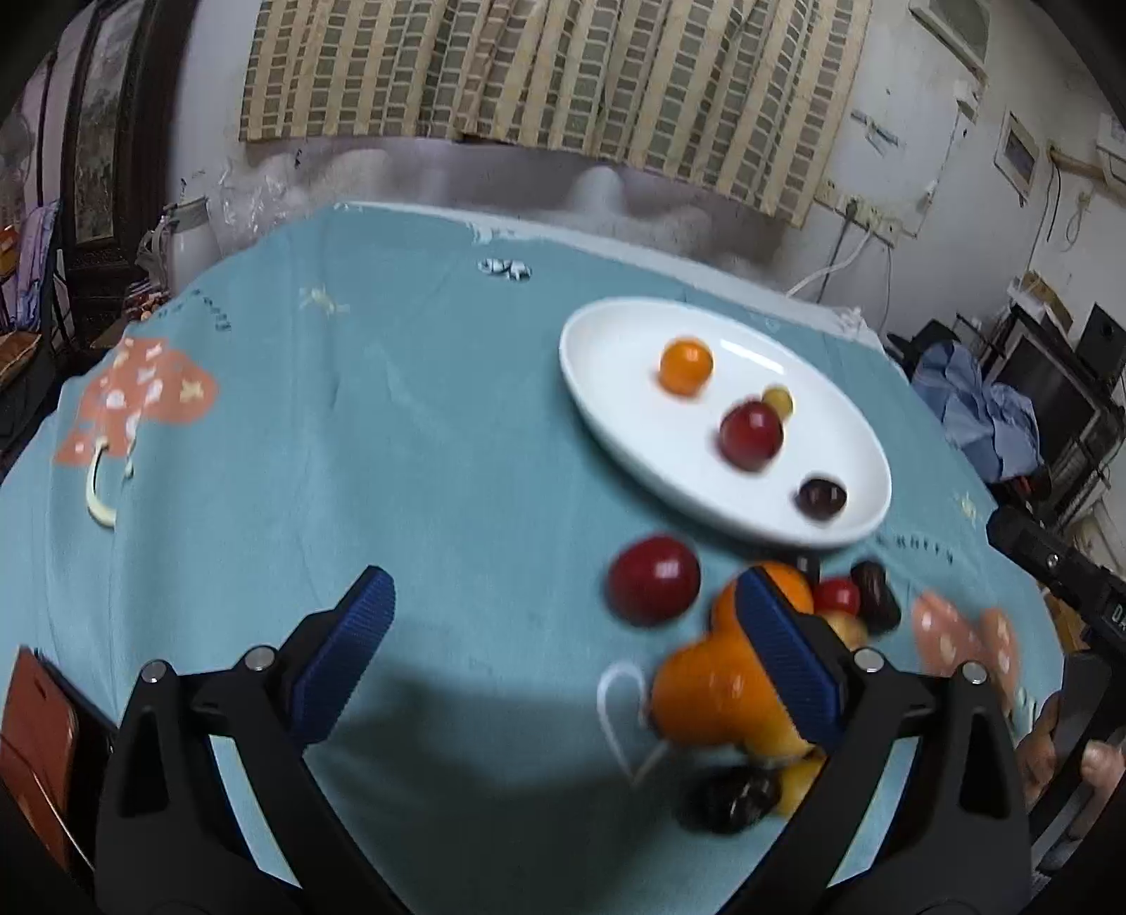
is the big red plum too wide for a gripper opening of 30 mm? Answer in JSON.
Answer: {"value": true}
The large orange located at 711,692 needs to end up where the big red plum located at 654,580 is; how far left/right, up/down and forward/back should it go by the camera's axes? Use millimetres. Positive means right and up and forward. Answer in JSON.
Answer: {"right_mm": -13, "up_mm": 29, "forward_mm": 40}
